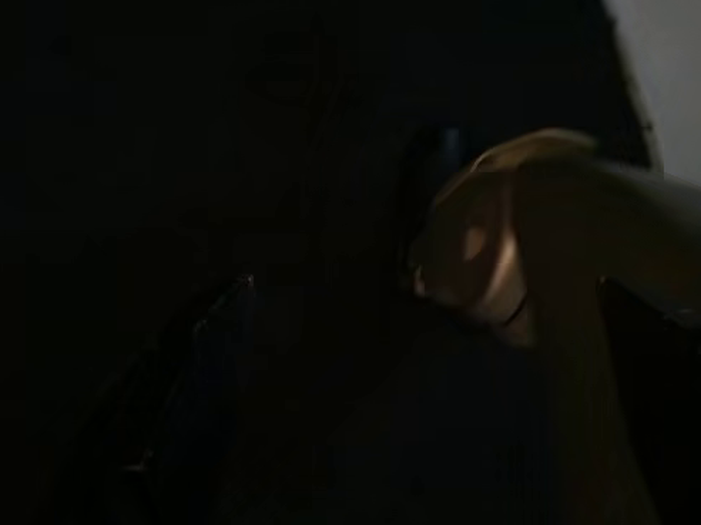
Q1. What's the depth to the point at x=322, y=150? Answer in a sentence.
A1. From the lens, the point at x=322, y=150 is about 0.564 m away.

Q2. Estimate how far from the lens the point at x=185, y=384 is. Tell me briefly.
A2. The point at x=185, y=384 sits 0.079 m from the camera.

Q3. How much distance separates the camera from the point at x=617, y=3? Answer in a sentence.
A3. In this image, the depth of the point at x=617, y=3 is roughly 0.548 m.

Q4. What margin of depth does the point at x=456, y=147 have over the point at x=489, y=299? Answer in a sentence.
A4. Along the optical axis, the point at x=456, y=147 is offset behind the point at x=489, y=299 by 0.295 m.

Q5. The point at x=366, y=295 — depth? Answer in a sentence.
A5. Along the camera's viewing axis, the point at x=366, y=295 is 0.590 m out.

Q6. Give the depth of the point at x=329, y=76 relative to the camera. Answer in a sentence.
A6. The range from the camera to the point at x=329, y=76 is 0.551 m.

